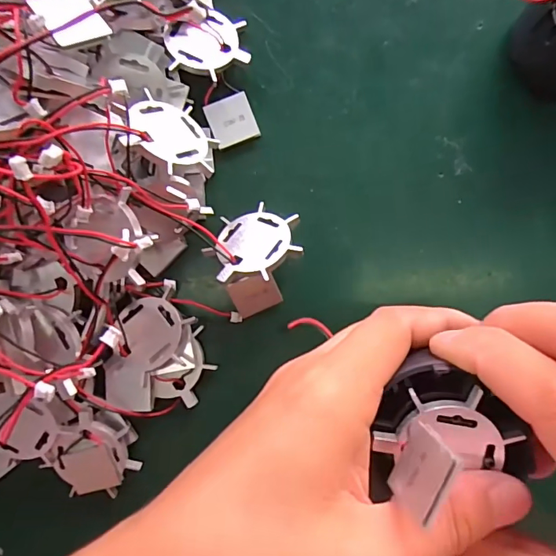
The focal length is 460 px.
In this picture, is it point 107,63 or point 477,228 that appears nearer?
point 107,63

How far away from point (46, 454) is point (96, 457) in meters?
0.021

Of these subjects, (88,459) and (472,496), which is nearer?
(472,496)

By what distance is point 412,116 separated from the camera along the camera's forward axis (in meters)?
0.213

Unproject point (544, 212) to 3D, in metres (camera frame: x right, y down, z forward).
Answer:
(0.122, -0.030, 0.211)

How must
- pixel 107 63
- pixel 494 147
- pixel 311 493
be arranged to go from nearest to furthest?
1. pixel 311 493
2. pixel 107 63
3. pixel 494 147

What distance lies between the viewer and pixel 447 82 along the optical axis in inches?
8.32

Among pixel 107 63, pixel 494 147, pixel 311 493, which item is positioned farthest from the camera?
pixel 494 147

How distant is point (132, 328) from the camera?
0.202m

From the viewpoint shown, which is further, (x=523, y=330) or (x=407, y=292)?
(x=407, y=292)

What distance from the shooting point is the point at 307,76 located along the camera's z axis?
21.4 centimetres

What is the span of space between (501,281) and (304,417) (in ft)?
0.434

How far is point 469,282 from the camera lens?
0.693ft

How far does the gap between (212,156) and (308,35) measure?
2.83 inches

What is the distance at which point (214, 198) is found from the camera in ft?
0.691

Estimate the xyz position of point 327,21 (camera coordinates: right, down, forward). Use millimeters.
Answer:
(23, -118, 213)

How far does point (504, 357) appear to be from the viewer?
0.128 metres

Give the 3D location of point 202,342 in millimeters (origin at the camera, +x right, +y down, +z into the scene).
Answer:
(-35, 30, 211)

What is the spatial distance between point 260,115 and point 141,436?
15.7 cm

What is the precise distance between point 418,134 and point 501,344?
11.8 cm

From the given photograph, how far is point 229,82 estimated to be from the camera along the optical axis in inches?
8.26

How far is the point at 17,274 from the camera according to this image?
6.99 inches

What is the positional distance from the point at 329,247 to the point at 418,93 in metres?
0.082
